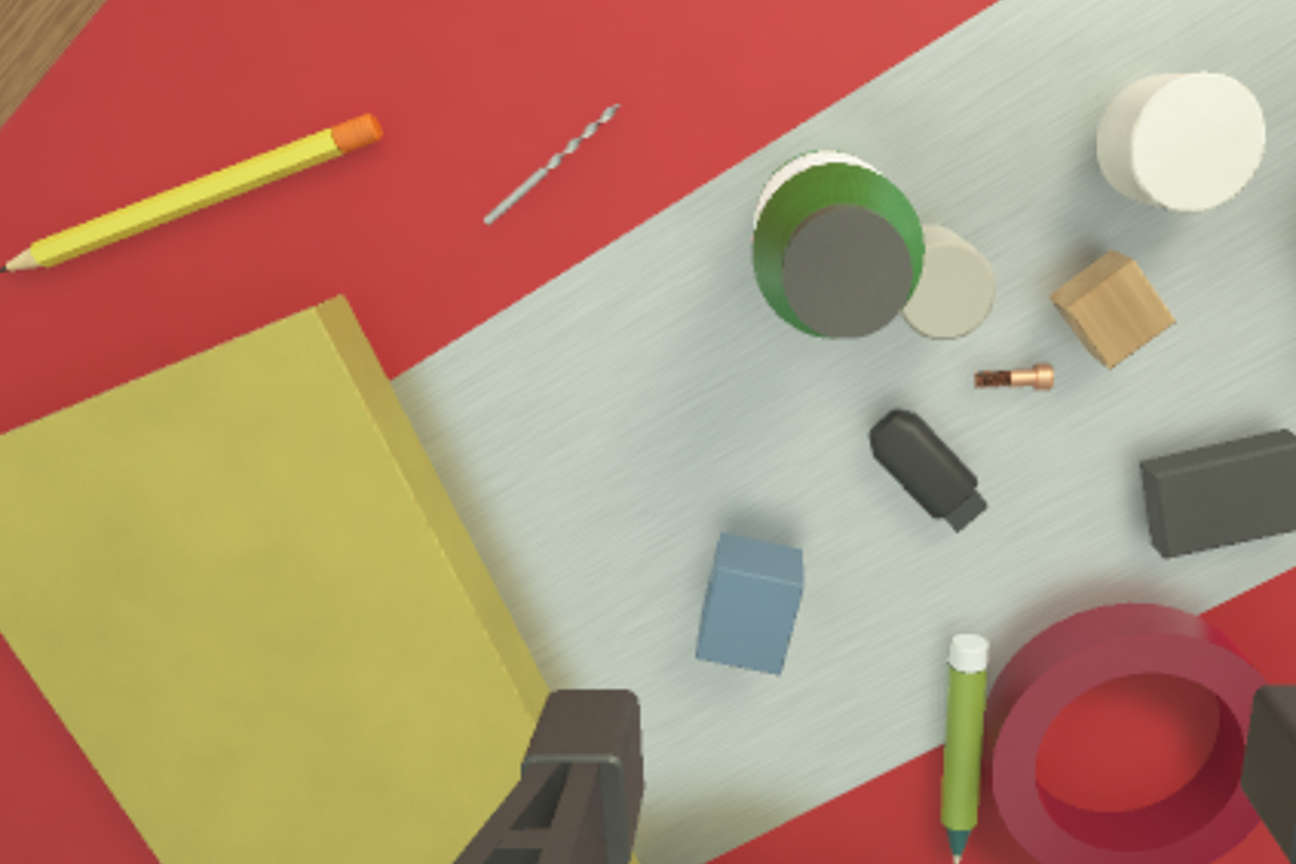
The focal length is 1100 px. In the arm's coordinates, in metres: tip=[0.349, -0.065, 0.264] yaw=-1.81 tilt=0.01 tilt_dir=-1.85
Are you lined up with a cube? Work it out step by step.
Cube: pixel (1113, 307)
Going straight down, the gripper lands at: (830, 325)
Gap right in the picture ~ 0.087 m
Gap up in the picture ~ 0.009 m
Picture right, in the arm's axes = (cos(yaw), sin(yaw)) = (cos(-1.81), sin(-1.81)) = (-0.237, -0.972)
Picture up, in the arm's axes = (-sin(yaw), cos(yaw)) = (0.972, -0.237)
Move = gap right * picture right + gap up * picture up = 0.087 * (-0.237, -0.972) + 0.009 * (0.972, -0.237) = (-0.012, -0.087) m
Target = tip + move = (0.349, -0.065) + (-0.012, -0.087) = (0.337, -0.152) m
Distance to move = sqrt((-0.012)**2 + (-0.087)**2) = 0.088 m
Lined up (within 0.02 m)? 0.088 >= 0.02, so no
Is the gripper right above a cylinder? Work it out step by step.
Cylinder: pixel (951, 289)
Going straight down, the gripper lands at: (830, 325)
Gap right in the picture ~ 0.033 m
Gap up in the picture ~ 0.018 m
Picture right, in the arm's axes = (cos(yaw), sin(yaw)) = (cos(-1.81), sin(-1.81)) = (-0.237, -0.972)
Picture up, in the arm's axes = (-sin(yaw), cos(yaw)) = (0.972, -0.237)
Move = gap right * picture right + gap up * picture up = 0.033 * (-0.237, -0.972) + 0.018 * (0.972, -0.237) = (0.010, -0.036) m
Target = tip + move = (0.349, -0.065) + (0.010, -0.036) = (0.359, -0.101) m
Distance to move = sqrt(0.010**2 + (-0.036)**2) = 0.037 m
Lined up (within 0.02 m)? 0.037 >= 0.02, so no
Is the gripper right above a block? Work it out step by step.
Block: pixel (752, 605)
Going straight down, the gripper lands at: (830, 325)
Gap right in the picture ~ -0.028 m
Gap up in the picture ~ -0.088 m
Picture right, in the arm's axes = (cos(yaw), sin(yaw)) = (cos(-1.81), sin(-1.81)) = (-0.237, -0.972)
Picture up, in the arm's axes = (-sin(yaw), cos(yaw)) = (0.972, -0.237)
Move = gap right * picture right + gap up * picture up = -0.028 * (-0.237, -0.972) + (-0.088) * (0.972, -0.237) = (-0.079, 0.048) m
Target = tip + move = (0.349, -0.065) + (-0.079, 0.048) = (0.270, -0.017) m
Distance to move = sqrt((-0.079)**2 + 0.048**2) = 0.092 m
Lined up (within 0.02 m)? 0.092 >= 0.02, so no
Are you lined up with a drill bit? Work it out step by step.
Drill bit: pixel (556, 160)
Going straight down, the gripper lands at: (830, 325)
Gap right in the picture ~ -0.087 m
Gap up in the picture ~ 0.055 m
Picture right, in the arm's axes = (cos(yaw), sin(yaw)) = (cos(-1.81), sin(-1.81)) = (-0.237, -0.972)
Picture up, in the arm's axes = (-sin(yaw), cos(yaw)) = (0.972, -0.237)
Move = gap right * picture right + gap up * picture up = -0.087 * (-0.237, -0.972) + 0.055 * (0.972, -0.237) = (0.074, 0.072) m
Target = tip + move = (0.349, -0.065) + (0.074, 0.072) = (0.423, 0.007) m
Distance to move = sqrt(0.074**2 + 0.072**2) = 0.103 m
Lined up (within 0.02 m)? 0.103 >= 0.02, so no
